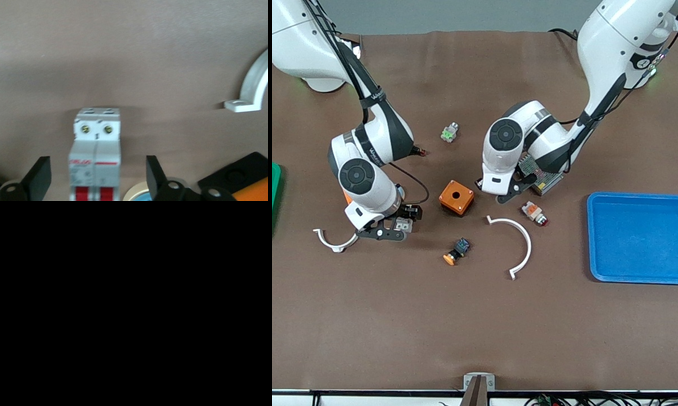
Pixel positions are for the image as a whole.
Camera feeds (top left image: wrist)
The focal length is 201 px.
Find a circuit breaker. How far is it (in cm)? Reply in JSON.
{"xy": [95, 166], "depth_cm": 13.8}
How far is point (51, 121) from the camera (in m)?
0.202
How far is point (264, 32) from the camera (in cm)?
17.9
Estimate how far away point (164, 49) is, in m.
0.184
